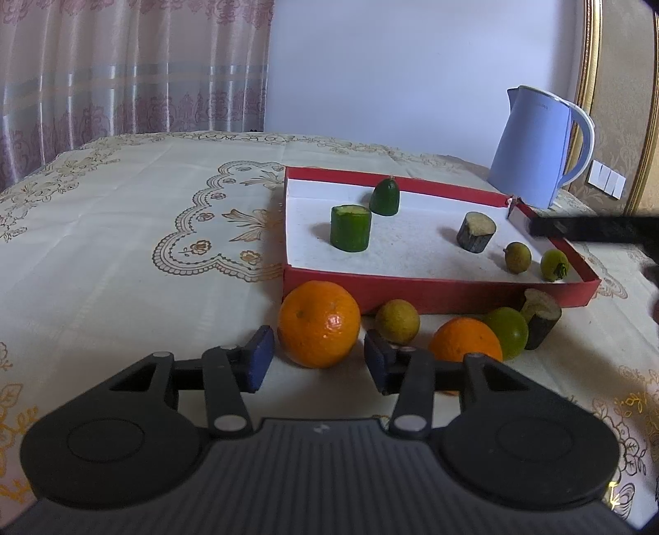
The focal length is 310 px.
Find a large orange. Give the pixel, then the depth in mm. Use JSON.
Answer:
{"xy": [319, 324], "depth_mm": 133}

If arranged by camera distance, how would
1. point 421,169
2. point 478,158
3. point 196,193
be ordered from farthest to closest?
point 478,158 > point 421,169 > point 196,193

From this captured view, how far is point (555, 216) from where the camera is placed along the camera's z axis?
155 mm

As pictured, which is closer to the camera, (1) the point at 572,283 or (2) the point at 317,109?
(1) the point at 572,283

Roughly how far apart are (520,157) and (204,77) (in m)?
1.017

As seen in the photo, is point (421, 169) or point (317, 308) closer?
point (317, 308)

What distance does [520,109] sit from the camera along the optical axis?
0.441m

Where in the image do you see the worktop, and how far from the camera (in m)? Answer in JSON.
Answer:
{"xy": [124, 255], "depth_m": 0.210}

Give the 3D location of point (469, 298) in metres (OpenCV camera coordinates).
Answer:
(0.103, 0.026, 0.195)

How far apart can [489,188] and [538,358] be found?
431mm

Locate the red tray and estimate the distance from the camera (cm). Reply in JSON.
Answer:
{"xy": [412, 290], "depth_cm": 18.6}

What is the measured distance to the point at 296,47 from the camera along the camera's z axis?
1.029 m

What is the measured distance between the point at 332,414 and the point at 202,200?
0.842 feet

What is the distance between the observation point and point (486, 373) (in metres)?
0.082

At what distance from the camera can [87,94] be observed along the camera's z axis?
1.785ft

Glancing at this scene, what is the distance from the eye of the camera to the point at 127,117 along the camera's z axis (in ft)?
2.334

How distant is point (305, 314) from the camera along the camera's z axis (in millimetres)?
136

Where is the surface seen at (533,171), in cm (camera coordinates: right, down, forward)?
(39.9, -16.7, 45.8)

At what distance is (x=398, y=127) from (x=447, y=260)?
3.222ft

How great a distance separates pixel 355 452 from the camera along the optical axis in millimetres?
52
